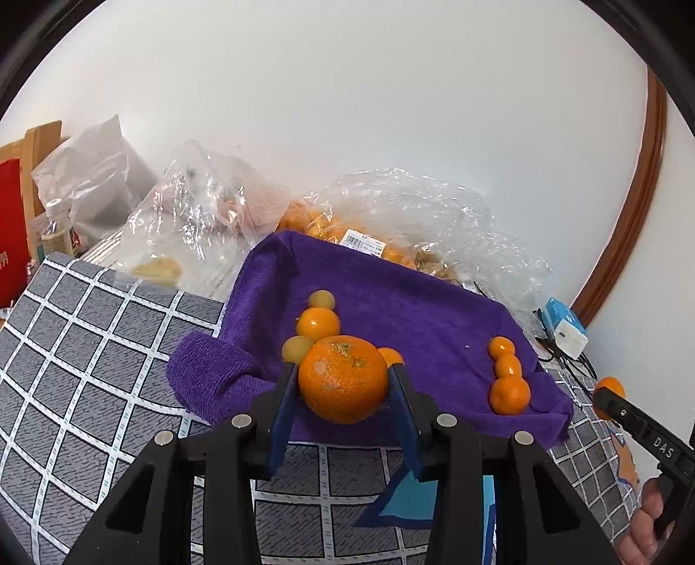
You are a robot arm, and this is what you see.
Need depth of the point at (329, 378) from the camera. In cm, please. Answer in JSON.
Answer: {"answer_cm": 10.2}
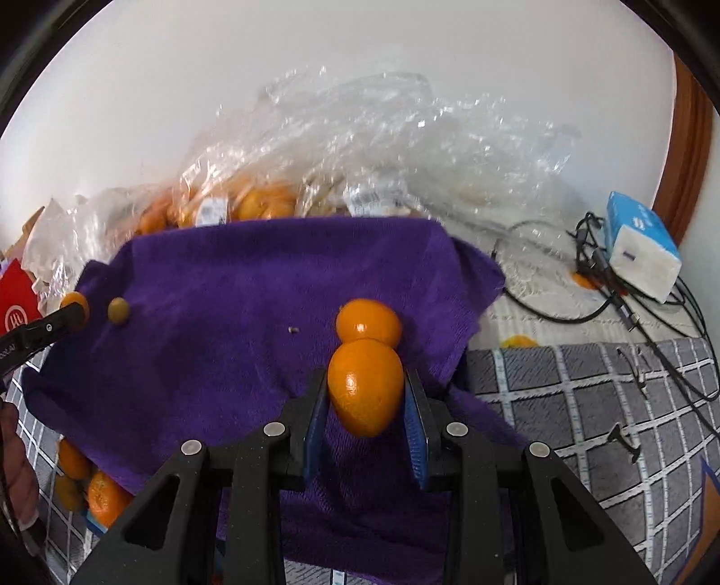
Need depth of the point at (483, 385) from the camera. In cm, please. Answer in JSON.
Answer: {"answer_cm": 14.1}
